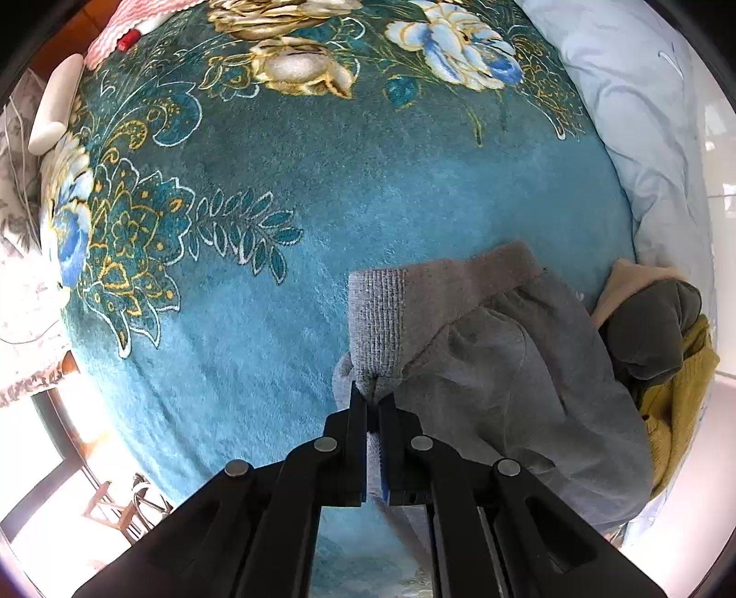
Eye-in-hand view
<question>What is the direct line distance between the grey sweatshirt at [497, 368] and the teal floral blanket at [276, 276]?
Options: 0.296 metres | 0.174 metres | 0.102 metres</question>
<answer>0.174 metres</answer>
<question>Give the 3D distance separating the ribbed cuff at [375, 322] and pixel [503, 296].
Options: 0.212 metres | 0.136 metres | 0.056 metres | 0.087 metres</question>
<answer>0.136 metres</answer>
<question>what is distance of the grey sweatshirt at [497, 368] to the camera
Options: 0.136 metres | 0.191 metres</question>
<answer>0.191 metres</answer>
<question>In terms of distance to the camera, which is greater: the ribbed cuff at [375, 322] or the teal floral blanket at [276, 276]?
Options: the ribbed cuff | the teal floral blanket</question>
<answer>the teal floral blanket</answer>
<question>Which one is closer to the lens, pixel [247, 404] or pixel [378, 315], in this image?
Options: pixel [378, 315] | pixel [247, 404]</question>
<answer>pixel [378, 315]</answer>
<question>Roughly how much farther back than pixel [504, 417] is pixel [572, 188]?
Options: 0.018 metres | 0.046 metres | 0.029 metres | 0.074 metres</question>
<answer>0.046 metres</answer>
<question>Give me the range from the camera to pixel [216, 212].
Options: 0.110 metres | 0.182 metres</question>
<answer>0.182 metres</answer>
